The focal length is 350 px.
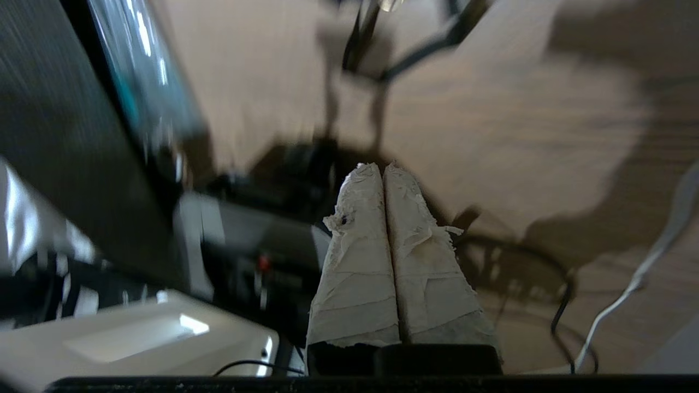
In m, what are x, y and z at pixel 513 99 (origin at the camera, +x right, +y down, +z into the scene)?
(0.245, -0.147, 0.518)

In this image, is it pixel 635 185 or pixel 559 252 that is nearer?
pixel 635 185

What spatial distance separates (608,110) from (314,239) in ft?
1.47

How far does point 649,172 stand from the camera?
0.50 meters

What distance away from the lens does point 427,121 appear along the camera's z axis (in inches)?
23.49

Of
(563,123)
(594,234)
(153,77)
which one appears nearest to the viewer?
(563,123)

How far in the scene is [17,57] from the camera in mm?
577

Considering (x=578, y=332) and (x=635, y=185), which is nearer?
(x=635, y=185)

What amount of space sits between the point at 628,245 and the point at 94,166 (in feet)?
3.39

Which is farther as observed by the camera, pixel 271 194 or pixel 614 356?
pixel 614 356

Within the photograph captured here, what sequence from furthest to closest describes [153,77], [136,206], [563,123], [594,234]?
[136,206] > [153,77] > [594,234] > [563,123]

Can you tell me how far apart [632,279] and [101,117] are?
3.533ft

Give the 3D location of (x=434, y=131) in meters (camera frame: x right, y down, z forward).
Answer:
(0.147, -0.114, 0.603)

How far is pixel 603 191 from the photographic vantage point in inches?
21.29

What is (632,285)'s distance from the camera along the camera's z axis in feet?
2.02

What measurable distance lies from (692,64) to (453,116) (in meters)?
0.29

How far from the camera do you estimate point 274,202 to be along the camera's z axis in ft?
1.74

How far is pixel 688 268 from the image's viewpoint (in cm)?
55.5

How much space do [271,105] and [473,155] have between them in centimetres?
41.2

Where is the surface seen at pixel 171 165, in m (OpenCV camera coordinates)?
(-0.466, -0.085, 0.908)

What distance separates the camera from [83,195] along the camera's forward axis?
0.73 metres

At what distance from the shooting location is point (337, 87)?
631 mm

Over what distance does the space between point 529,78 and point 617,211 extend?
266 millimetres
